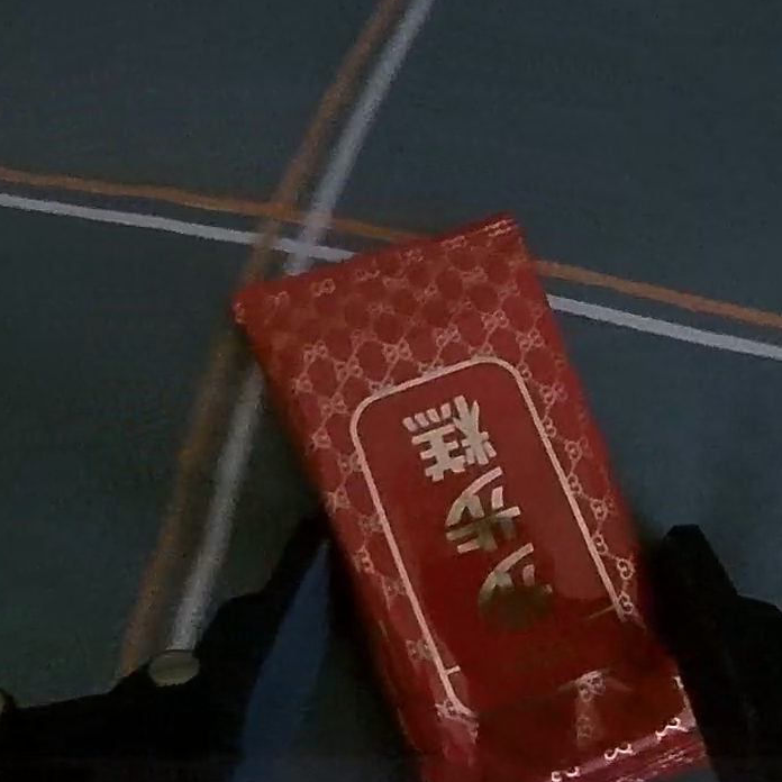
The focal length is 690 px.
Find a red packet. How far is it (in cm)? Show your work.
Location: (420, 375)
Edge pixels: (352, 569), (609, 475)
Span in the image = sqrt((609 - 352)^2 + (569 - 475)^2) = 274 px
Real span ≈ 4.6 cm
Distance from the camera = focal length * real span / span in the image = 690 * 4.6 / 274 = 11.6 cm
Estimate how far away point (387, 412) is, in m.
0.118
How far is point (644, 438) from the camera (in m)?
0.138
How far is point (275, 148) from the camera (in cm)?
16.3
